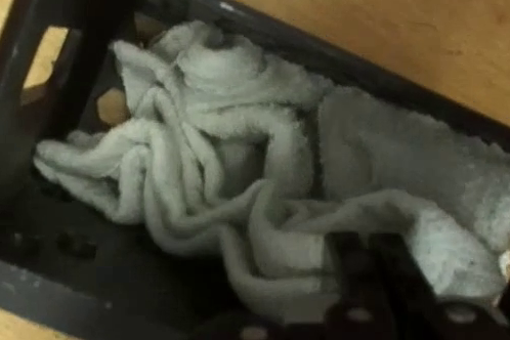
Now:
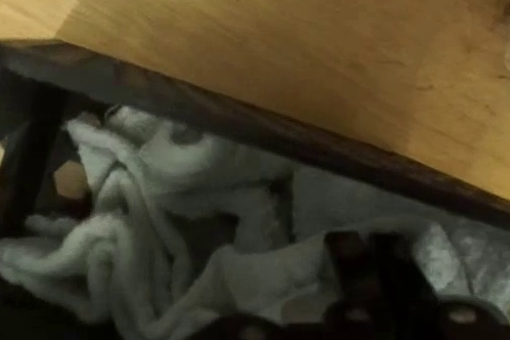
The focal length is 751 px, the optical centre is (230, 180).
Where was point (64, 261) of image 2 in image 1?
[100, 158]
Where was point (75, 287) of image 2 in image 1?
[107, 189]
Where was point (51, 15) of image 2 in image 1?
out of view
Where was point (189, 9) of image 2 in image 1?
out of view
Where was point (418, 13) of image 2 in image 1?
out of view
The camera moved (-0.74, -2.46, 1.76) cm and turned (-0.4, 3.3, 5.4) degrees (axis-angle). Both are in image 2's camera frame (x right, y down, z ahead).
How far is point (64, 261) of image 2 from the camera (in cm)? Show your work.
Same point in image 1: (100, 158)
Lens distortion: small
Corrected for the turn = (100, 158) rotated by (0.4, -3.3, -5.4) degrees = (53, 167)
Disparity in y = 167 - 261 = -94 px
Pixels from centre = 167 - 180 = -13 px
Depth = (focal length * move down - pixels from centre * move ahead) / disparity = (751 * (-2.46) - (-13) * 1.76) / (-94) = (-1847.46 - (-22.88)) / (-94) = -1824.58 / (-94) = 19.4 cm
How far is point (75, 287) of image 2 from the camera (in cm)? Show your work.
Same point in image 1: (107, 189)
Lens distortion: small
Corrected for the turn = (107, 189) rotated by (0.4, -3.3, -5.4) degrees = (63, 198)
Disparity in y = 198 - 287 = -89 px
Pixels from centre = 198 - 180 = 18 px
Depth = (focal length * move down - pixels from centre * move ahead) / disparity = (751 * (-2.46) - 18 * 1.76) / (-89) = (-1847.46 - 31.68) / (-89) = -1879.14 / (-89) = 21.1 cm
